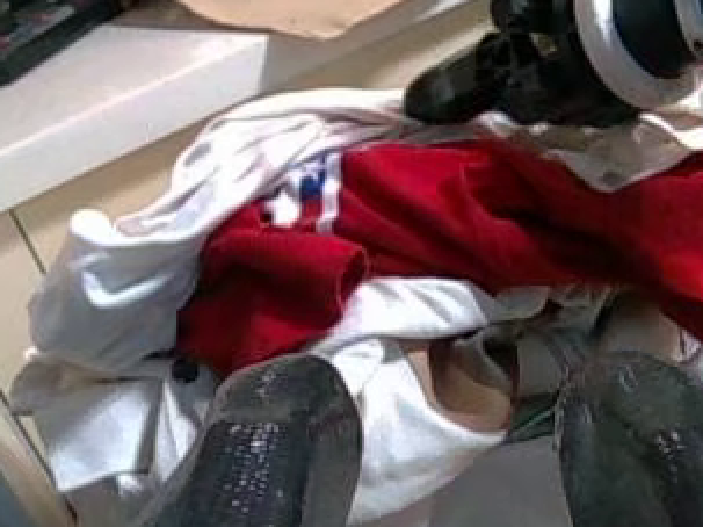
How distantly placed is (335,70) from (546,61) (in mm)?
339

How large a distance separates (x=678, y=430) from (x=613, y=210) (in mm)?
289

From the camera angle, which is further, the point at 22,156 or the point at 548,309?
the point at 22,156

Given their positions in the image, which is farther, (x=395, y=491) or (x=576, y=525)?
(x=395, y=491)

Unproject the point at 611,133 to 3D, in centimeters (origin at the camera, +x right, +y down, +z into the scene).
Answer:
(10.4, -5.1, 37.0)

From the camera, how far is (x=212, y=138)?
365 millimetres

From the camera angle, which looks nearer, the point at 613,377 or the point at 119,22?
the point at 613,377

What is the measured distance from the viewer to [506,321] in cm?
34.8

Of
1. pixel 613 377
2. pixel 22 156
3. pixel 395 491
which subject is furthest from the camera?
pixel 22 156

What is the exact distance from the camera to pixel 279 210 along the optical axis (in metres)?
0.356

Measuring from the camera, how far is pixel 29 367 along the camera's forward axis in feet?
1.177

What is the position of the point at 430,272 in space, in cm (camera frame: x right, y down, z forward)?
(2.9, 0.5, 34.1)

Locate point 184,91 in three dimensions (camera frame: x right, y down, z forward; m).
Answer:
(-0.107, -0.109, 0.608)

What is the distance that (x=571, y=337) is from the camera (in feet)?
1.205

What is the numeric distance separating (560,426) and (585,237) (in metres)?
0.259

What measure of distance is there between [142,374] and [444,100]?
16.3 cm

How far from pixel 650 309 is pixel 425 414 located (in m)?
0.112

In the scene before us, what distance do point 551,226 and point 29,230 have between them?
14.16 inches

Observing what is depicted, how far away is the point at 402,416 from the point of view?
0.310 meters

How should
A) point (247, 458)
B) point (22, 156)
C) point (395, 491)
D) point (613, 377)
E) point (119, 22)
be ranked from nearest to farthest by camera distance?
point (247, 458) < point (613, 377) < point (395, 491) < point (22, 156) < point (119, 22)

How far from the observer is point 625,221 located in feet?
1.146

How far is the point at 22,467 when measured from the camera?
402 millimetres

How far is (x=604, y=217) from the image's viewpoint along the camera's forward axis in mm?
349
